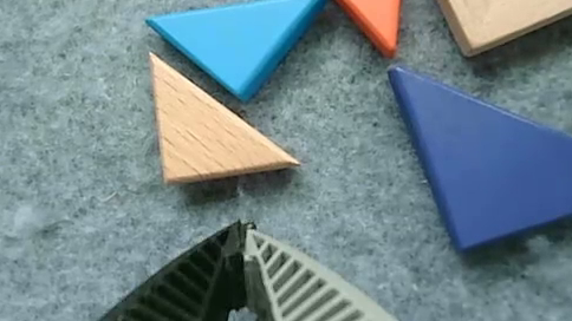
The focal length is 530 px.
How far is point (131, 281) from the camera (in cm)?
14.3
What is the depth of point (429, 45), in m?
0.14
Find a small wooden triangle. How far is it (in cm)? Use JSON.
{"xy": [208, 143], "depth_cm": 13.3}
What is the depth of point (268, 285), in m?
0.10
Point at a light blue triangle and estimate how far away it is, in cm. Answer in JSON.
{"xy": [240, 41], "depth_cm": 13.4}
